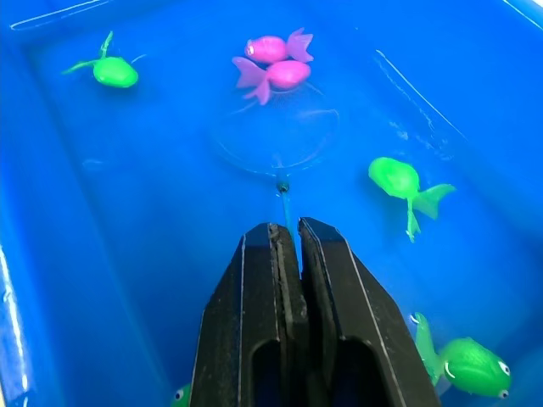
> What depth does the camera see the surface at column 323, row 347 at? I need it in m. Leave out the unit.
0.061
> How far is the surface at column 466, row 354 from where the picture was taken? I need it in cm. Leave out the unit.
11.5
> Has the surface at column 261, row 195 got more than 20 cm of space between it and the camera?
no
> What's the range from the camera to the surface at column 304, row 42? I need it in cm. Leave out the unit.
19.9
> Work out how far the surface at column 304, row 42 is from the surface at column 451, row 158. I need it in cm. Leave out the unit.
10.7
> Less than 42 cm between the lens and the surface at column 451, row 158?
yes
